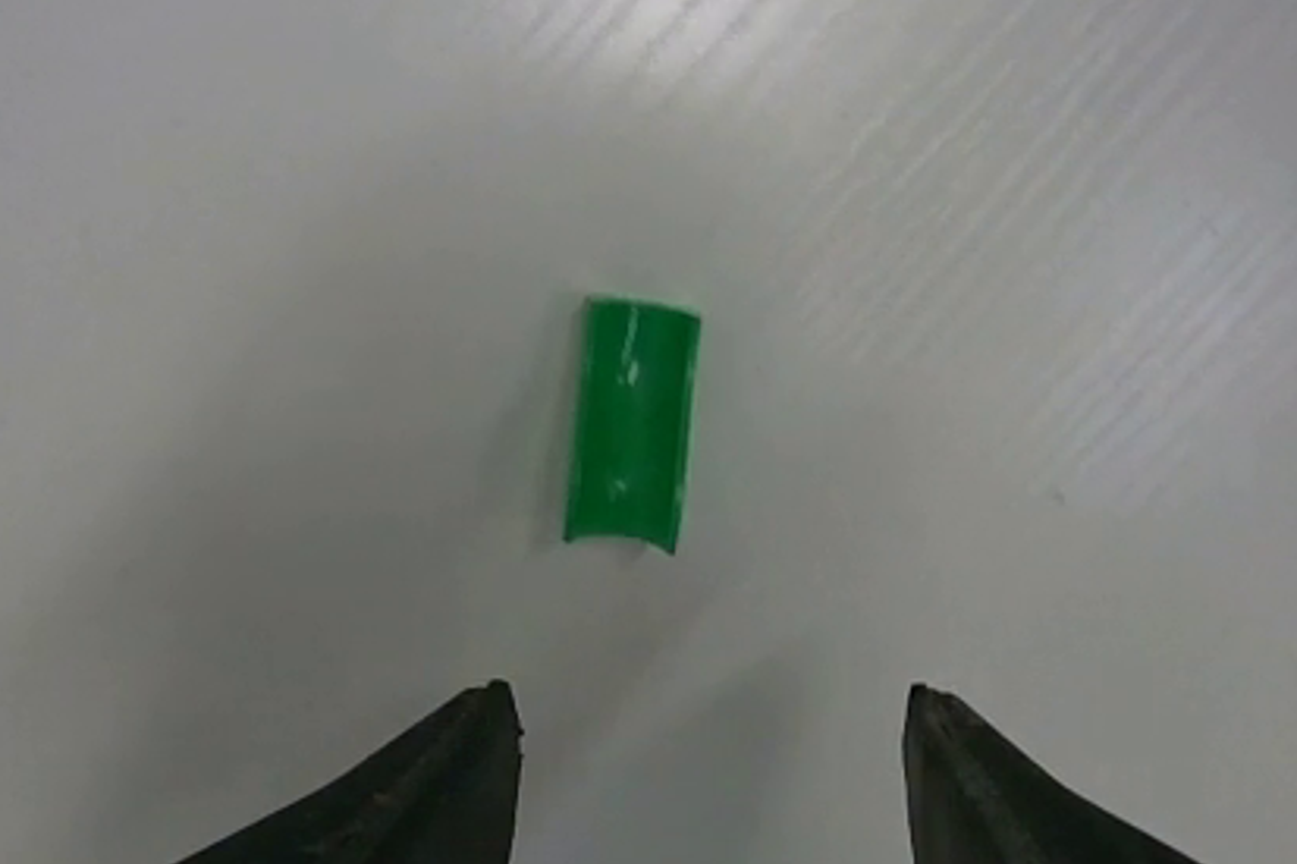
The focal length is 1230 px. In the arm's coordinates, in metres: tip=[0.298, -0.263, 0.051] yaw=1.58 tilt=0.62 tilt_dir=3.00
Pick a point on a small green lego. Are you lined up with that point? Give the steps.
Small green lego: pixel (629, 419)
Going straight down, the gripper lands at: (686, 611)
Gap right in the picture ~ -0.009 m
Gap up in the picture ~ 0.031 m
Picture right, in the arm's axes = (cos(yaw), sin(yaw)) = (cos(1.58), sin(1.58)) = (-0.009, 1.000)
Picture up, in the arm's axes = (-sin(yaw), cos(yaw)) = (-1.000, -0.009)
Move = gap right * picture right + gap up * picture up = -0.009 * (-0.009, 1.000) + 0.031 * (-1.000, -0.009) = (-0.031, -0.009) m
New position = tip + move = (0.298, -0.263) + (-0.031, -0.009) = (0.267, -0.272) m
Distance to move = sqrt((-0.031)**2 + (-0.009)**2) = 0.032 m
Lined up (within 0.02 m)? 0.032 >= 0.02, so no
